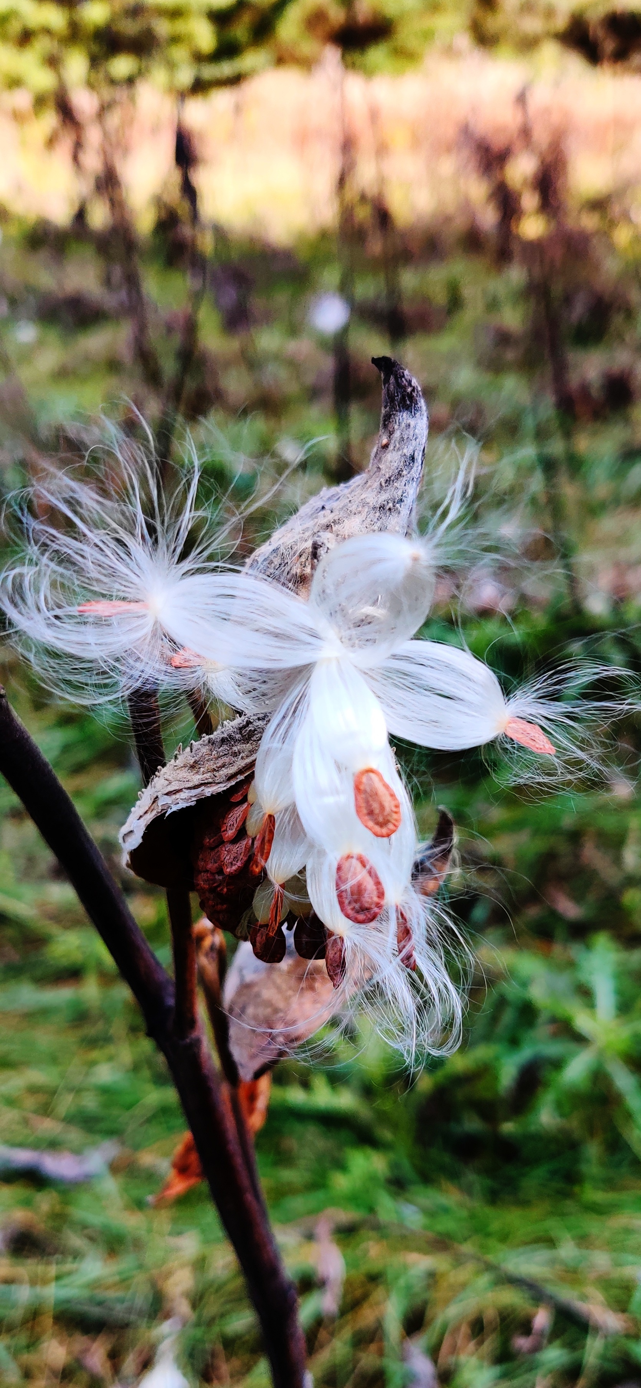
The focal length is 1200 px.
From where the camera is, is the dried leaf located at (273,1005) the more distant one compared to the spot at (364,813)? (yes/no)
Yes

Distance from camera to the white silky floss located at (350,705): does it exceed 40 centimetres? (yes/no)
No

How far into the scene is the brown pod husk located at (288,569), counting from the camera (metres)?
0.148 metres, roughly.

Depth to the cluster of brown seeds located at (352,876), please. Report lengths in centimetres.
Roughly 14.1 centimetres from the viewpoint.

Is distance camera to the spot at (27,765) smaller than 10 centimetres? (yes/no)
No

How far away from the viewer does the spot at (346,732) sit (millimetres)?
Somewhere near 143 millimetres.

